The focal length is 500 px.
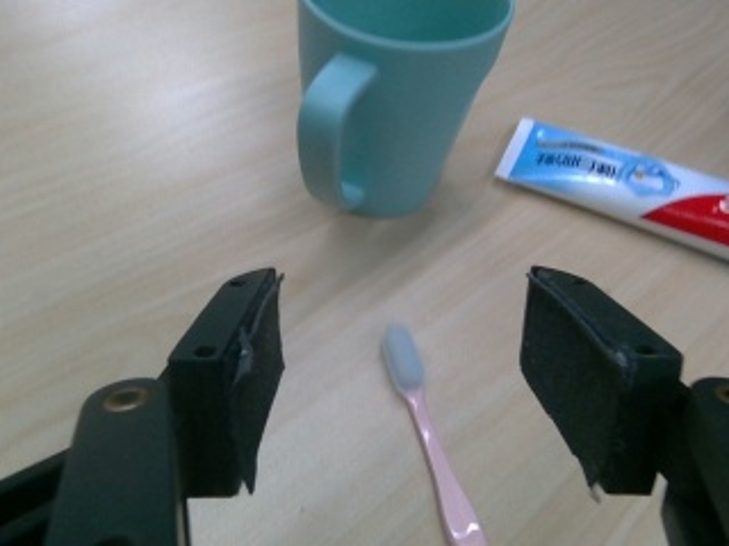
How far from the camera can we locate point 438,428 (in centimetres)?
19.8

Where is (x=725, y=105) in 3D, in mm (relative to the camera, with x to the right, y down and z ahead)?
(256, -119, 353)

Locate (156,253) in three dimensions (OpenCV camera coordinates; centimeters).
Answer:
(-9.8, -0.9, 23.0)

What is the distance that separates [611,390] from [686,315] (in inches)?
8.21

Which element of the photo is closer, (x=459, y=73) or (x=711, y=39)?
(x=459, y=73)

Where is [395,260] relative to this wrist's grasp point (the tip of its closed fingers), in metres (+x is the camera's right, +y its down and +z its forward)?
(0.007, -0.014, 0.129)

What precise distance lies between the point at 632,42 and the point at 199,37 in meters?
0.329

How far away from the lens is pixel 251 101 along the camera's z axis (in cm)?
29.9

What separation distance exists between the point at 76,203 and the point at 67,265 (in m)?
0.037

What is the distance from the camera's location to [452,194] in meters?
0.272

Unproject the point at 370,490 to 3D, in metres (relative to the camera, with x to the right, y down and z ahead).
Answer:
(0.002, 0.080, 0.182)

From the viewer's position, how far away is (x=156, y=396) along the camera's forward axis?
67mm

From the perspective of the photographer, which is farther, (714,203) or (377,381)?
(714,203)

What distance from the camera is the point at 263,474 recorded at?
181 millimetres

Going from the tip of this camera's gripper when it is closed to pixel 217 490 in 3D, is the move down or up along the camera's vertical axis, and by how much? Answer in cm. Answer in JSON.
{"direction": "down", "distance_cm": 2.5}

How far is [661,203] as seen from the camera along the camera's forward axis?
25.5 centimetres

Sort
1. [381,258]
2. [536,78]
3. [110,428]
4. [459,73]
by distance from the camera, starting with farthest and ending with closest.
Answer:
1. [536,78]
2. [381,258]
3. [459,73]
4. [110,428]

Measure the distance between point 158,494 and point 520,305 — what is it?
0.208 m

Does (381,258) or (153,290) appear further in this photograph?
(381,258)

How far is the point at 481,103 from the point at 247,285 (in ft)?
0.895

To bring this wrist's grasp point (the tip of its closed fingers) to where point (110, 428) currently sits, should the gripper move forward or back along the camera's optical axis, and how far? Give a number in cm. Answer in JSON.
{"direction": "back", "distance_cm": 5.2}

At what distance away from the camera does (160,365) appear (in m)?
0.200

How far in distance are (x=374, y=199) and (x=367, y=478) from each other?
0.126 m

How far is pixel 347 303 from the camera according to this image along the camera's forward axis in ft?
0.741

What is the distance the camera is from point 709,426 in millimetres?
61

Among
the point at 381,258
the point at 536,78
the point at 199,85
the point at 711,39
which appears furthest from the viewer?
the point at 711,39

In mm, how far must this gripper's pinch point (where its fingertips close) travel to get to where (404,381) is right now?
98
